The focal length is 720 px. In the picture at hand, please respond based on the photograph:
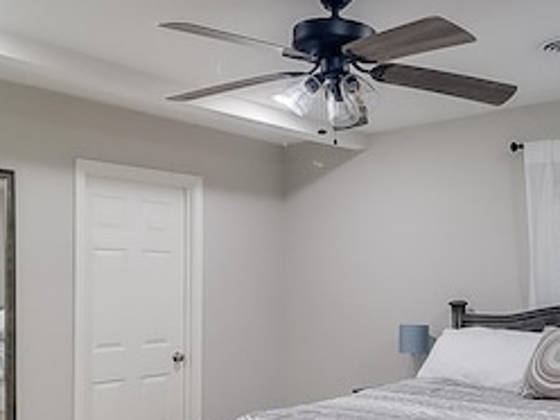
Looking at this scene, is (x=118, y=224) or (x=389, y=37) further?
(x=118, y=224)

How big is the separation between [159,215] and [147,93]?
90 cm

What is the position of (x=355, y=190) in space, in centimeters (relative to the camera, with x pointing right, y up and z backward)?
(54, 12, -496)

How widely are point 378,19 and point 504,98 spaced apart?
2.19 ft

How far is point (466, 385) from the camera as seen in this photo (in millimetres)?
3443

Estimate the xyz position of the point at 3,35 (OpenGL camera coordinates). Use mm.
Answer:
(-1156, 725, -3378)

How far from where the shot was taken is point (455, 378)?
3.52 meters

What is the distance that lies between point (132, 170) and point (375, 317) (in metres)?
1.79

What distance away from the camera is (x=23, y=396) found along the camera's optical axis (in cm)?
377

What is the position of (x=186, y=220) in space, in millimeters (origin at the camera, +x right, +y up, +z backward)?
(-574, -84, -4729)

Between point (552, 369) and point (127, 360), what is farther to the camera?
point (127, 360)

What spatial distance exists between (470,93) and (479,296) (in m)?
1.99

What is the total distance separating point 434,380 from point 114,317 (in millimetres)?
1886

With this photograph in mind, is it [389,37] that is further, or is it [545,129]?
[545,129]

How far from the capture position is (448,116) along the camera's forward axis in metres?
4.44

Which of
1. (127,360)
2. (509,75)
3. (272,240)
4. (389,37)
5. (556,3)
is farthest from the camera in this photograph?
(272,240)

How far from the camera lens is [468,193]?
171 inches

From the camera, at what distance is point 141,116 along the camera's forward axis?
4.44 m

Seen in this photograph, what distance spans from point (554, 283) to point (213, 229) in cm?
220

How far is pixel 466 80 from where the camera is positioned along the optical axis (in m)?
2.46

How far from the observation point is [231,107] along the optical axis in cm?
432

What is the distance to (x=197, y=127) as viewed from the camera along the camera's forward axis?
4765mm

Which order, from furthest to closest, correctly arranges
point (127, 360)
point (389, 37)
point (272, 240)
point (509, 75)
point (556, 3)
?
point (272, 240) → point (127, 360) → point (509, 75) → point (556, 3) → point (389, 37)
